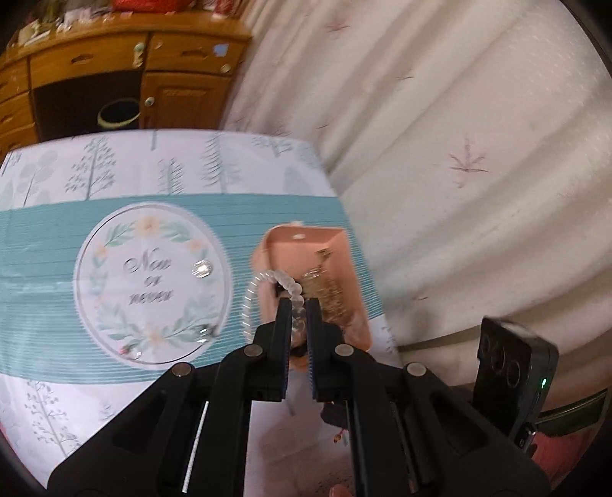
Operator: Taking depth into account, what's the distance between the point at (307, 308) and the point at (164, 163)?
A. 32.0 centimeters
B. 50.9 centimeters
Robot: A
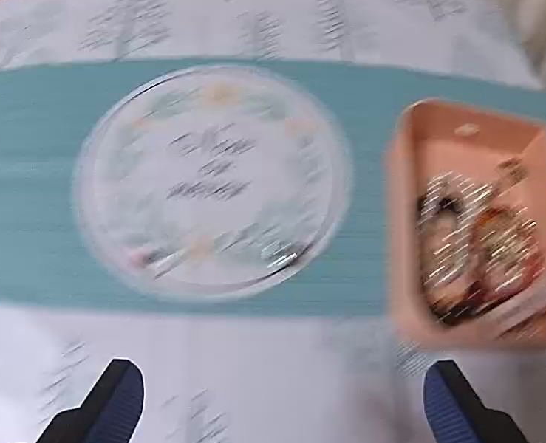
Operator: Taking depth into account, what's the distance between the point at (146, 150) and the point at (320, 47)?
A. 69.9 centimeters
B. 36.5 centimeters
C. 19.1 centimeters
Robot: C
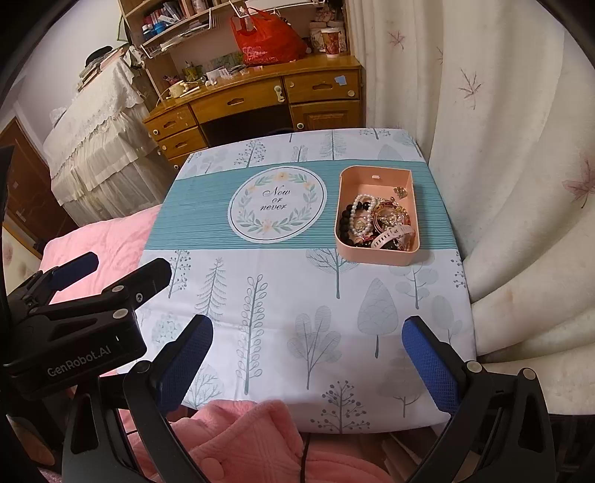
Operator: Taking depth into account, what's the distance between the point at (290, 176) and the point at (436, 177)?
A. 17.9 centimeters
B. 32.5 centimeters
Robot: B
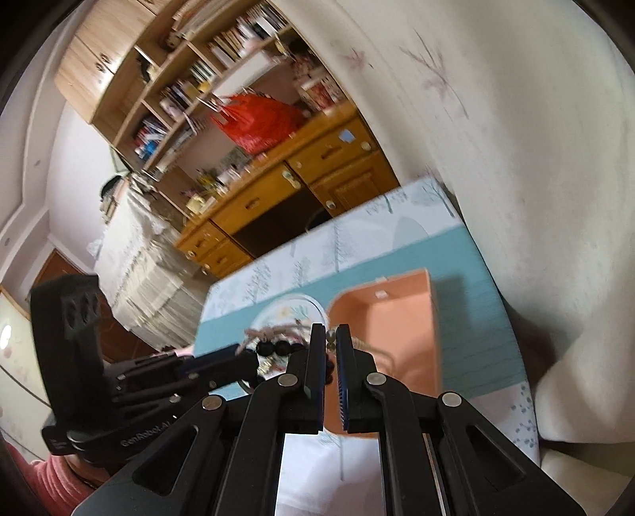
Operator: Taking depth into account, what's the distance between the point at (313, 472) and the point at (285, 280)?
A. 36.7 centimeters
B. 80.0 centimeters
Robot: A
